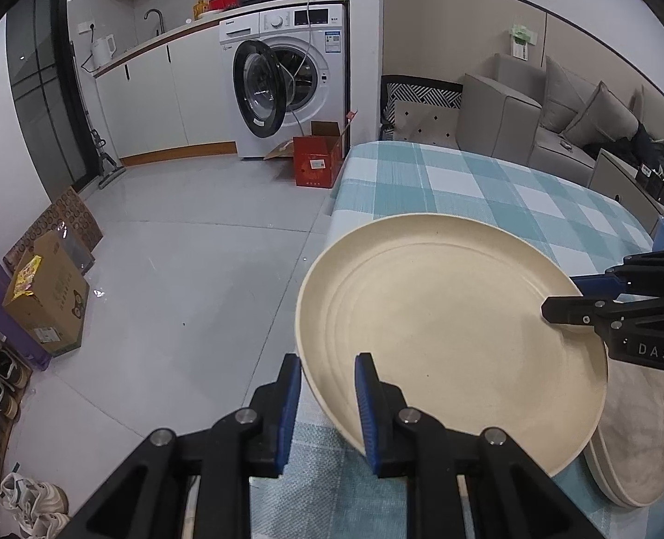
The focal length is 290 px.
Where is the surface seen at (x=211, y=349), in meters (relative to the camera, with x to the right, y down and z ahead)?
(-0.321, 0.210, 0.686)

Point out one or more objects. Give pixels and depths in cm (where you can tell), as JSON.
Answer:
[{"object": "washing machine", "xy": [294, 78]}, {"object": "blue-and-white checked cloth", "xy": [470, 184], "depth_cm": 35.8}, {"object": "cardboard box", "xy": [49, 300]}, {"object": "red box", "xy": [317, 161], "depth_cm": 112.6}, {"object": "grey sofa", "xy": [501, 123], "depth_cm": 88.4}, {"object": "large cream plate", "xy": [447, 332], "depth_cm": 15.5}]

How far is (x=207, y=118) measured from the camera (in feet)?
4.579

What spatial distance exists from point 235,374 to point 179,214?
84.6cm

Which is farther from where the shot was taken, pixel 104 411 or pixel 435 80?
pixel 435 80

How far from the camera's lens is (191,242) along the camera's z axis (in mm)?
999

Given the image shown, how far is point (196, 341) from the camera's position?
0.701 metres

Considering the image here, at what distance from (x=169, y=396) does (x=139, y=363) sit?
0.159 metres

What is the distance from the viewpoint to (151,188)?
4.506 ft

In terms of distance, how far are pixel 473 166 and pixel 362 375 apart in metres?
0.436

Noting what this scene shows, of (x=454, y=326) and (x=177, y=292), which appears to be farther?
(x=177, y=292)

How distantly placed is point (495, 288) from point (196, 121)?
1805 millimetres

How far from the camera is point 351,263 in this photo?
183 millimetres

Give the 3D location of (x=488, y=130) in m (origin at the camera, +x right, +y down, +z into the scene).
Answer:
(0.695, -0.633, 1.018)

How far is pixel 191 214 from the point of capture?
3.733ft

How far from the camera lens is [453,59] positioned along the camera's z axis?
1.270 m

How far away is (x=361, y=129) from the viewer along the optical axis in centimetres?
129.6

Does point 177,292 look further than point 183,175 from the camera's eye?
No
